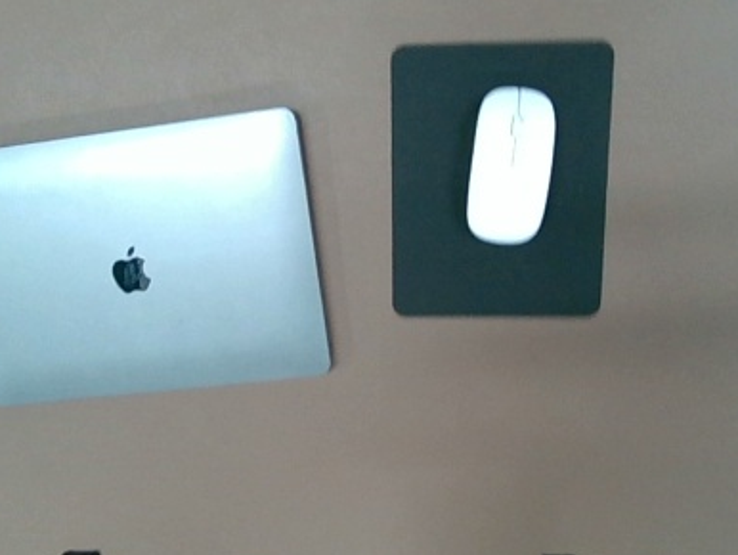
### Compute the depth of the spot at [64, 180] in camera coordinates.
0.590 m

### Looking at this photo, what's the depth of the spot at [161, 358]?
0.611 m

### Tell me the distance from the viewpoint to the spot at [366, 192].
0.584 m

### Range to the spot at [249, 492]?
0.638 m

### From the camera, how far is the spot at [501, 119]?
0.546 m

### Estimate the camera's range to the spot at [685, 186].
0.568 m

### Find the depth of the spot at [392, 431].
0.619 m

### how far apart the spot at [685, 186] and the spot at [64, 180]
0.484 m

